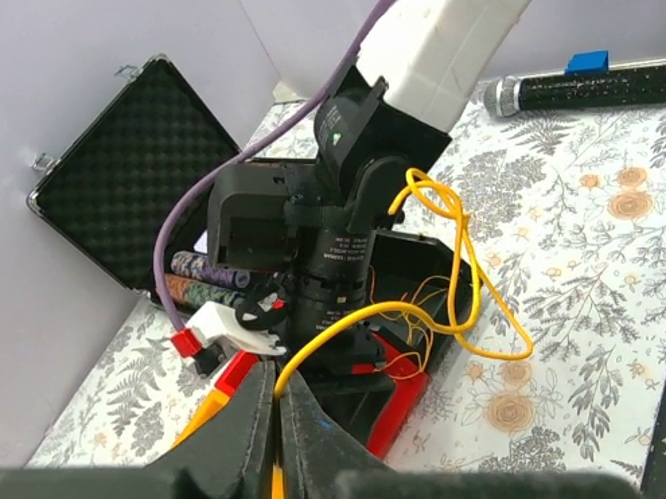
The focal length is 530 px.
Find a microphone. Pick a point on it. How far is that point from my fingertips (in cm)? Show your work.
Where the fingertips would meet: pixel (277, 378), depth ≈ 14.9 cm
Microphone: pixel (662, 84), depth ≈ 57.3 cm
Forward = object depth − fingertip depth = 57.3 − 14.9 = 42.4 cm
Right of the fingertips ≈ 41.9 cm
Down from the fingertips ≈ -27.1 cm
Total distance = √(forward² + right² + down²) = √(42.4² + 41.9² + (-27.1)²) = 65.5 cm
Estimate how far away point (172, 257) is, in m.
0.80
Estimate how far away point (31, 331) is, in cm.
73.2
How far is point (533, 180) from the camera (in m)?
0.62
